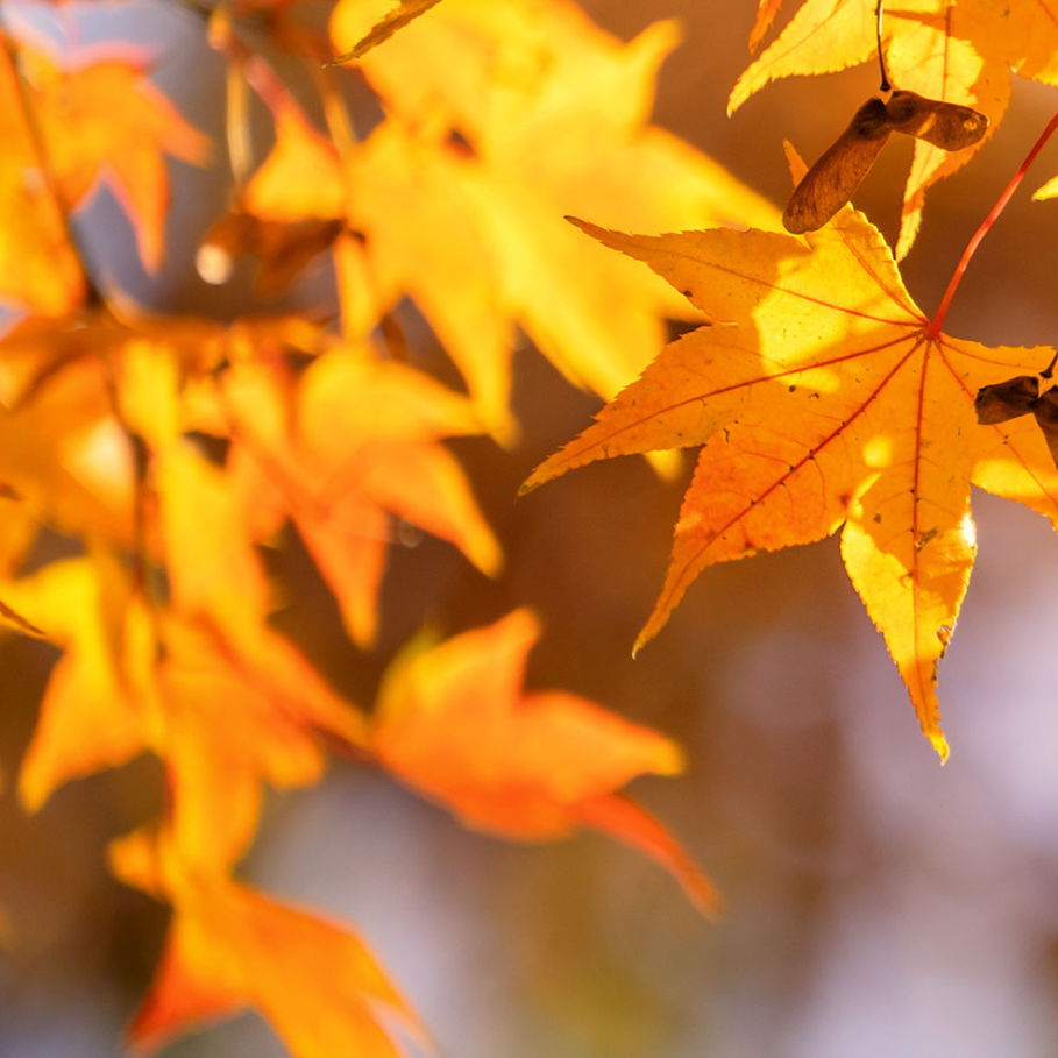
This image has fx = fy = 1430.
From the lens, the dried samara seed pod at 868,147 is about 174 mm away.
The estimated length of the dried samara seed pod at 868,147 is 26 mm.
